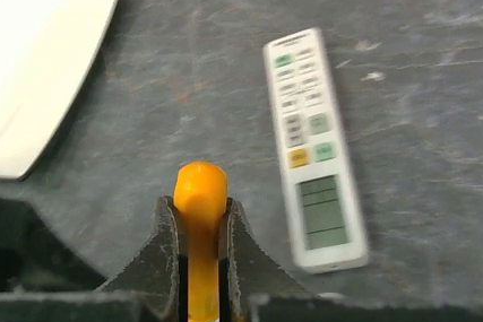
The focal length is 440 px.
[INFO] the small orange-handled screwdriver at (199, 193) z distance from camera: 0.123 m
[INFO] the white remote control at (328, 235) breadth: 0.037 m
[INFO] line length the small orange-handled screwdriver at (199, 193) to the white remote control at (328, 235): 0.119 m
